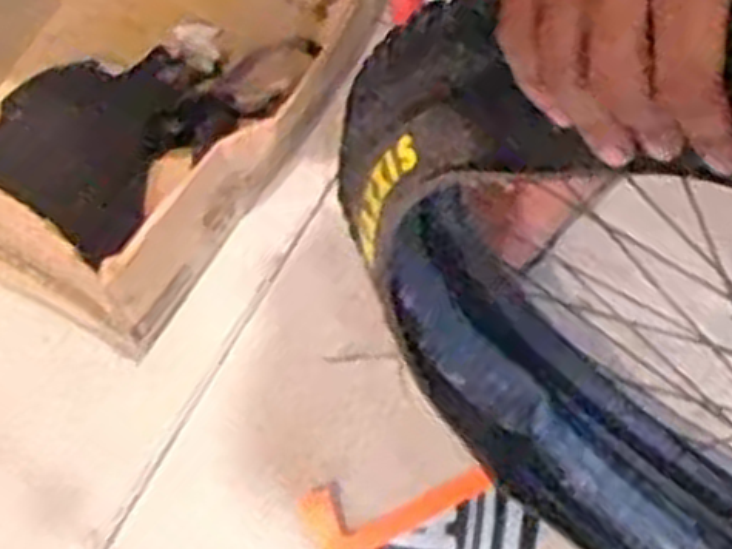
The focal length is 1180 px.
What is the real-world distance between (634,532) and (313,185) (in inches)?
16.16

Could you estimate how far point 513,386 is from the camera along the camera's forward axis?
34.92 inches

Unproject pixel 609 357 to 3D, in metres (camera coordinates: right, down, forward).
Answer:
(0.172, 0.057, 0.826)

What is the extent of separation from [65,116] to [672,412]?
1.968 feet

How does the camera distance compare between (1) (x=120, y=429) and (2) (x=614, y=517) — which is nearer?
(2) (x=614, y=517)

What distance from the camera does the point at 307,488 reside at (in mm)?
976

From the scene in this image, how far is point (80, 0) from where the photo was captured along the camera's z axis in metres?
1.120

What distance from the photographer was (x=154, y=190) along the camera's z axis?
1.053m

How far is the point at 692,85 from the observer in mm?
371

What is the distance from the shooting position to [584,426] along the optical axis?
34.92 inches

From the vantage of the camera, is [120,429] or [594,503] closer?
[594,503]

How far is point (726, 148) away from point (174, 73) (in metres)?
0.759

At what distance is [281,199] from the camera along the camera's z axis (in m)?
1.071

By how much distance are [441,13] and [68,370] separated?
25.13 inches

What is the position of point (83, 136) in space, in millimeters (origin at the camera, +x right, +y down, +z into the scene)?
(-250, -125, 1066)

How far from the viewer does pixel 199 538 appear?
0.969 meters

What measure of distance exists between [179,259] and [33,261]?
139 millimetres

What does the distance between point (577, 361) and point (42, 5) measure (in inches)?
23.99

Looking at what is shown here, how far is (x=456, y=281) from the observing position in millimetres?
854

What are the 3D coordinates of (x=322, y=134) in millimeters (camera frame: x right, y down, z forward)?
(-39, -130, 1088)
